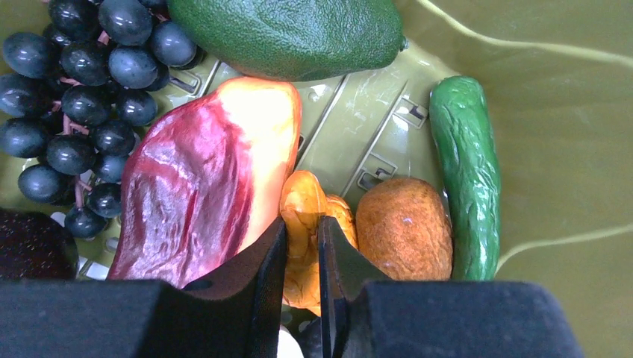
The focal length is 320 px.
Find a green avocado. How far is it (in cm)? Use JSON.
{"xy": [291, 33], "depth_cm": 11.8}
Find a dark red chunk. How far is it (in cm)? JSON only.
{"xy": [198, 198], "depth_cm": 15.9}
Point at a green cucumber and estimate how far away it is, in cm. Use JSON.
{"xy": [466, 175], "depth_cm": 16.0}
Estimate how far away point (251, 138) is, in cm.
15.3
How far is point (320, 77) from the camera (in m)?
0.144
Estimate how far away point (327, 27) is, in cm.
12.1
